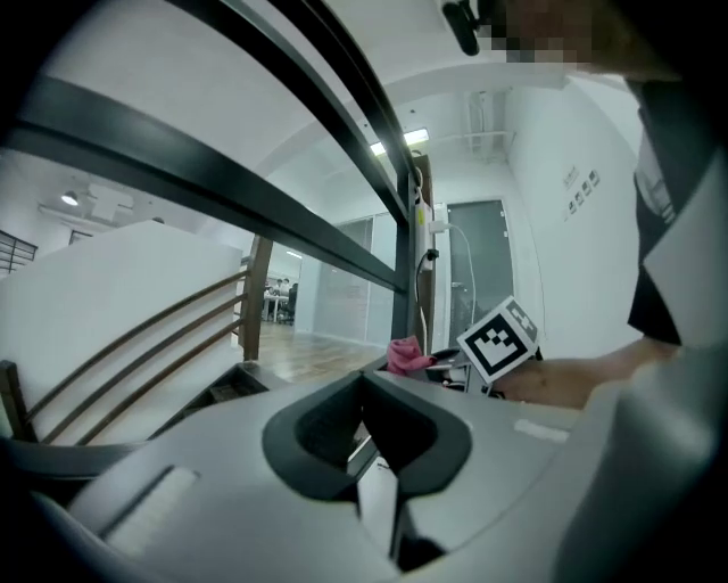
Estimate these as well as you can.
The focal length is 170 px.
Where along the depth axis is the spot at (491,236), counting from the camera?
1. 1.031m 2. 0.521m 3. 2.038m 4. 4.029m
3. 2.038m
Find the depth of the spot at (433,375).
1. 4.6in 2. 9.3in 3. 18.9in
2. 9.3in
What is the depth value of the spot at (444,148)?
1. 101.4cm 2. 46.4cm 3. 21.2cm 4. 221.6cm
4. 221.6cm
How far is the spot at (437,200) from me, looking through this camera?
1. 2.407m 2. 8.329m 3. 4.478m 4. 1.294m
1. 2.407m
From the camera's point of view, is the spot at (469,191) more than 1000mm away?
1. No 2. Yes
2. Yes
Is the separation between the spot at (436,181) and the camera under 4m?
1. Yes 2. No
1. Yes
